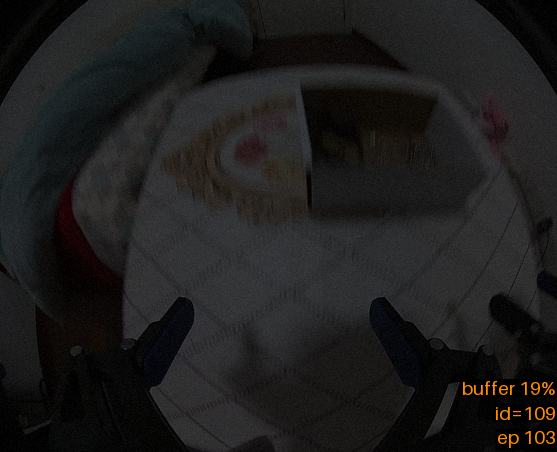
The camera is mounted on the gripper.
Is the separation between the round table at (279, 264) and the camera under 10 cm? no
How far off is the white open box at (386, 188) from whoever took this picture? about 15.5 cm
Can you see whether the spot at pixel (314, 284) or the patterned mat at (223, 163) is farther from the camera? the patterned mat at (223, 163)
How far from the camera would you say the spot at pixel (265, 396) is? about 14.7 cm
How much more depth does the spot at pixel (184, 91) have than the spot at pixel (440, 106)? about 21.0 cm
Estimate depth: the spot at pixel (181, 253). about 20.4 cm
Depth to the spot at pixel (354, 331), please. about 15.9 cm
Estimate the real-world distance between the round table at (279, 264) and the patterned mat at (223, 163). about 14.0 cm
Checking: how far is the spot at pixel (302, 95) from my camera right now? about 18.8 cm
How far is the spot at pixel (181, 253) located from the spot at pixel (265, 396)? about 16.1 cm
